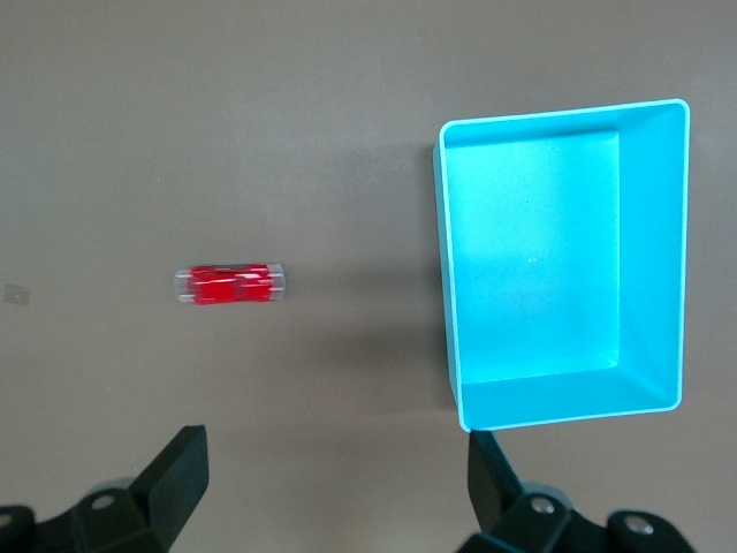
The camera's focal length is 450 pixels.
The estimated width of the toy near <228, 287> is 45 mm.
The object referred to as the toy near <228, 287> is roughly 134 mm long.
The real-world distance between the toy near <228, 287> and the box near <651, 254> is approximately 485 mm.
